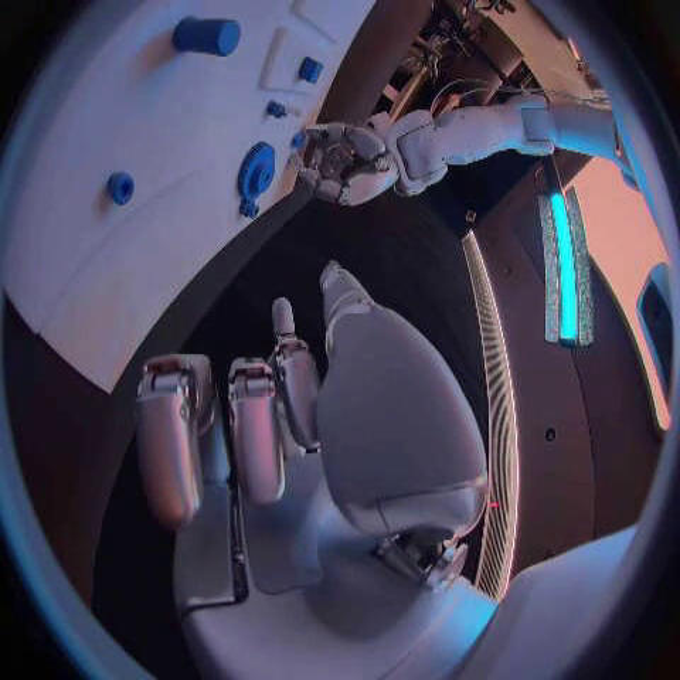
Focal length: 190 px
1. The spot at (227, 167) to the spot at (271, 145), how far? (Unit: millimeters) Digits only.
77
2. Depth estimate for the spot at (203, 308), please. (Unit: millimeters) Digits only.
267
3. closer to camera: the spot at (227, 167) or the spot at (180, 278)?
spot at (227, 167)
4. How far into the scene is the spot at (312, 126), counting from the camera? (Unit: millimeters) Digits only.
236
5. If you measured from the camera, would the spot at (245, 184) or the spot at (244, 138) be closer?
spot at (244, 138)
6. Find the real distance, not the image one, between the spot at (180, 278) and the spot at (244, 138). (Unit: millimeters) Digits only.
138
7. From this vantage point, how far off is the spot at (271, 145)? (Unit: millimeters) Digits only.
186
8. What is the Euclidean distance between the spot at (312, 126) and the spot at (203, 308)? (Unit: millimeters) Digits only.
299
